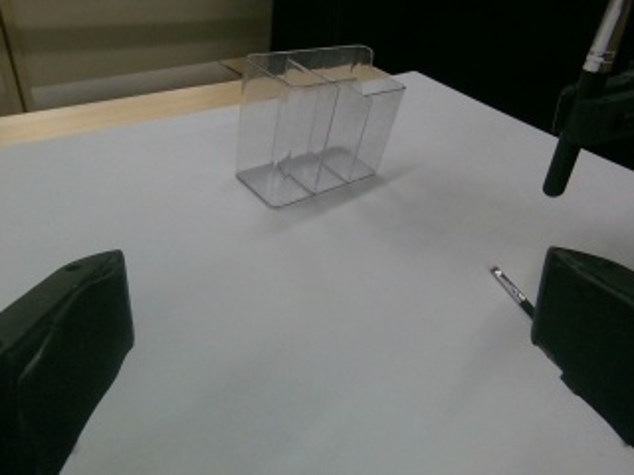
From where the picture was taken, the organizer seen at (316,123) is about 12.1 in away.
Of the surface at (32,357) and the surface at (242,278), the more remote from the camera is the surface at (242,278).
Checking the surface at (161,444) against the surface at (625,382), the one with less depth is the surface at (625,382).
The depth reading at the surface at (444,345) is 10.5 in.
